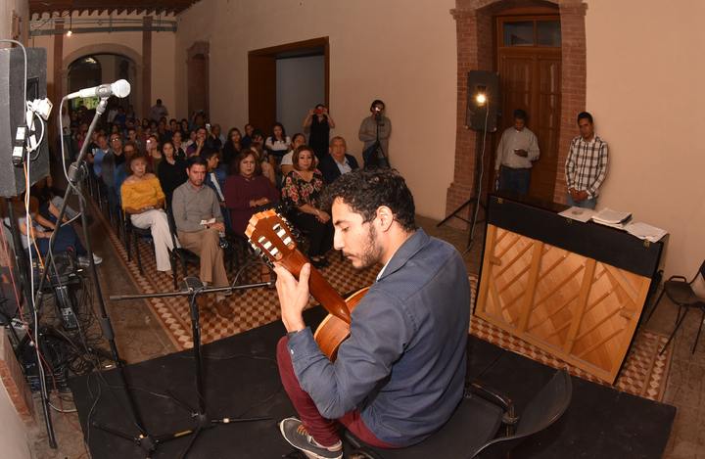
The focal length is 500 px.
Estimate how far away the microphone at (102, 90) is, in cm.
161.8
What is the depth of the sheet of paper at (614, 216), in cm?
310.7
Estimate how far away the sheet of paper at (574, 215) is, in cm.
324.0
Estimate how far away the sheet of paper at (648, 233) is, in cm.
289.6
